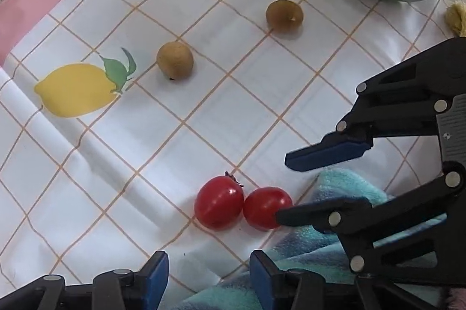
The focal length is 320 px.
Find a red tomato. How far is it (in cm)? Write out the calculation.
Pixel: (262, 204)
Edges: (252, 226), (278, 188)
Size in pixels = sqrt((278 - 252)^2 + (226 - 188)^2) = 46 px
Actual size: about 3.0 cm
Depth = focal length * actual size / size in pixels = 320 * 3.0 / 46 = 20.9 cm
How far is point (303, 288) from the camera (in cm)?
9.3
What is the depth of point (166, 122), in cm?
22.2
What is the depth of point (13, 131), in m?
0.223
